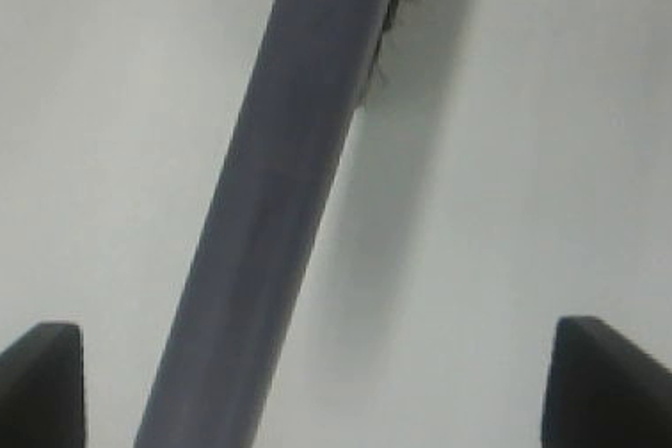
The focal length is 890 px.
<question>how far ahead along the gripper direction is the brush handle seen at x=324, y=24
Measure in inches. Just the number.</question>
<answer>4.3</answer>
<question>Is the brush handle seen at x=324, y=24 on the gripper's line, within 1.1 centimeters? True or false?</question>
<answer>False.</answer>
